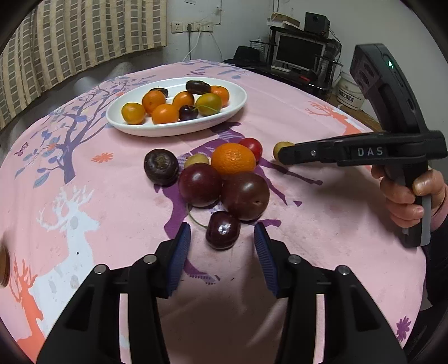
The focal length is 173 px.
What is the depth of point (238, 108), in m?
0.227
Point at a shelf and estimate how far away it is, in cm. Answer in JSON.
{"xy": [290, 76], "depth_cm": 86.8}
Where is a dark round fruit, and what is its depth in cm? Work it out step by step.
Pixel: (161, 167)
Edge pixels: (161, 148), (161, 186)
Apparent span = 186 - 148 = 38 px
Physical span ≈ 3.9 cm
Distance from the camera = focal length * physical span / apparent span = 173 * 3.9 / 38 = 17.8 cm
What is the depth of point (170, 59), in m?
0.919
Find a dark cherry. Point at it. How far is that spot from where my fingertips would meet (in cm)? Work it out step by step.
Where the fingertips would meet: pixel (221, 228), depth ≈ 13.1 cm
Dark cherry: pixel (223, 234), depth ≈ 12.1 cm
Forward = object depth - fingertip depth = 12.1 - 13.1 = -1.0 cm
Right of the fingertips ≈ 0.2 cm
Down from the fingertips ≈ 0.1 cm
Total distance = sqrt(forward^2 + right^2 + down^2) = sqrt((-1.0)^2 + 0.2^2 + 0.1^2) = 1.0 cm
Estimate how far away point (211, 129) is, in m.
0.243
